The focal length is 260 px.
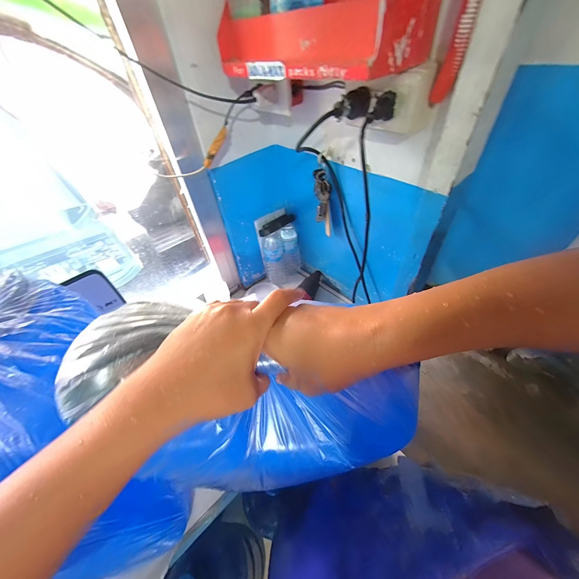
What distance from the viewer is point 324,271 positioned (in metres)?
0.804

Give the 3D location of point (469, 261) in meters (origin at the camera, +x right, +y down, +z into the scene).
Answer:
(1.227, -0.191, 1.753)

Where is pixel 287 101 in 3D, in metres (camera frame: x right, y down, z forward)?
(-0.003, -0.358, 0.490)

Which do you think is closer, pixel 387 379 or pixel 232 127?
pixel 387 379

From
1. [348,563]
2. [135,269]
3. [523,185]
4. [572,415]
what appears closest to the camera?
[348,563]

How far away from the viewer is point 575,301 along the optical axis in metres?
0.162

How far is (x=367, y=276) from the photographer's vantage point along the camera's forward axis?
2.195 ft

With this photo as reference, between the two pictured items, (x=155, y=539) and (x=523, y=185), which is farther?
(x=523, y=185)

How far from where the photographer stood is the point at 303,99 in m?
0.522

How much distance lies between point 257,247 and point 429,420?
1174 millimetres

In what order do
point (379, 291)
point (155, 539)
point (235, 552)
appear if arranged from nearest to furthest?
point (155, 539)
point (379, 291)
point (235, 552)

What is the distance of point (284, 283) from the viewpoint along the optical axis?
865 millimetres

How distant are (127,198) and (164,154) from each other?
4.48 inches

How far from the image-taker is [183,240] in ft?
2.093

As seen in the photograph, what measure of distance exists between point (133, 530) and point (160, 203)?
0.554m

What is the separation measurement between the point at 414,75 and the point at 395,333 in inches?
13.95

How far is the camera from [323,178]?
0.569 meters

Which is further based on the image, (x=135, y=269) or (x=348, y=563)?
(x=135, y=269)

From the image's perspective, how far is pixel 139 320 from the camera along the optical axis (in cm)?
23.0

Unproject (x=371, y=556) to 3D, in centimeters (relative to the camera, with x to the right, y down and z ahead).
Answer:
(6.6, 21.4, 20.6)

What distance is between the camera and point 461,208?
160.4 cm

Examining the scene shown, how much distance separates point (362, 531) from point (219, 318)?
0.230m

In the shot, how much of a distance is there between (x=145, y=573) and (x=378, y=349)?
0.534m
